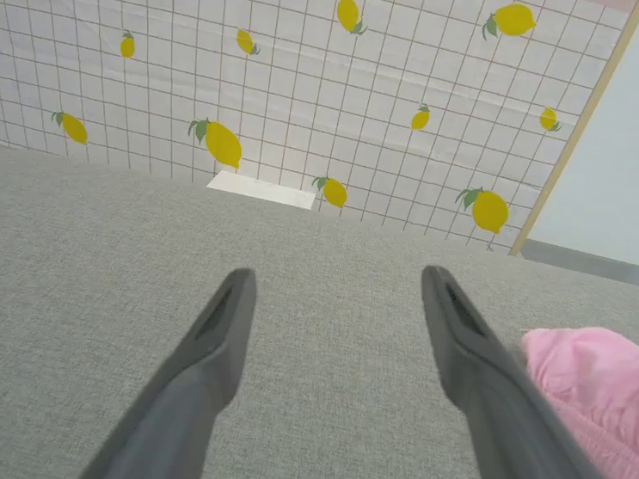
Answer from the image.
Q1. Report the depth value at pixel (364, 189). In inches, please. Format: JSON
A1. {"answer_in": 33.1}

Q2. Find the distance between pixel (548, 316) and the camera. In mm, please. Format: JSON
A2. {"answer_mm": 320}

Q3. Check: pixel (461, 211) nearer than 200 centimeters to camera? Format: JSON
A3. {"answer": true}

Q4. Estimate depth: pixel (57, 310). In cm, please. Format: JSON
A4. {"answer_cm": 23.2}

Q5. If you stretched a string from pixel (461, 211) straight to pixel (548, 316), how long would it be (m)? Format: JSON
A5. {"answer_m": 0.536}

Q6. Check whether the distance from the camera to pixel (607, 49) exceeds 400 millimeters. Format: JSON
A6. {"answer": true}

